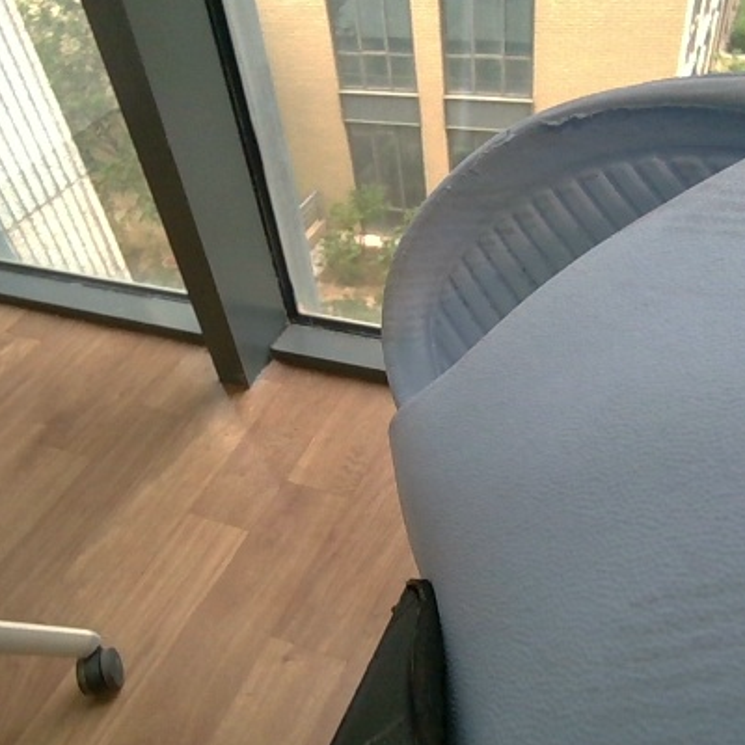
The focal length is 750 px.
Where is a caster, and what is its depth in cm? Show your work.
Position in the image: (99, 669)
Opposite edges: (100, 647), (100, 695)
Span in pixels = 695 − 647 = 48 px
Real span ≈ 5.6 cm
Depth = focal length × real span / span in pixels = 750 × 5.6 / 48 = 87.5 cm
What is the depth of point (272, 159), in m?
1.114
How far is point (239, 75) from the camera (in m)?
1.012
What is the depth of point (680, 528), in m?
0.068
